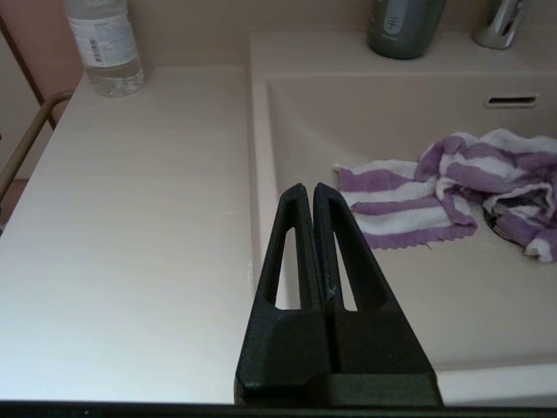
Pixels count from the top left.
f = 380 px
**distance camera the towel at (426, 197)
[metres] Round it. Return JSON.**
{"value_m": 0.47}

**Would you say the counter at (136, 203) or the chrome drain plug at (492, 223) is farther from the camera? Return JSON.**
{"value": "chrome drain plug"}

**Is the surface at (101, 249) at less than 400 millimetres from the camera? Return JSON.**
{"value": true}

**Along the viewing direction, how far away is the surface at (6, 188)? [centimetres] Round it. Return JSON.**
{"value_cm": 41}

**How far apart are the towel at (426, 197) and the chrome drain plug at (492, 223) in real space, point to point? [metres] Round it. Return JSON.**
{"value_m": 0.08}

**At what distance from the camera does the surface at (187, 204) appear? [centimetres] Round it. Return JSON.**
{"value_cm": 36}

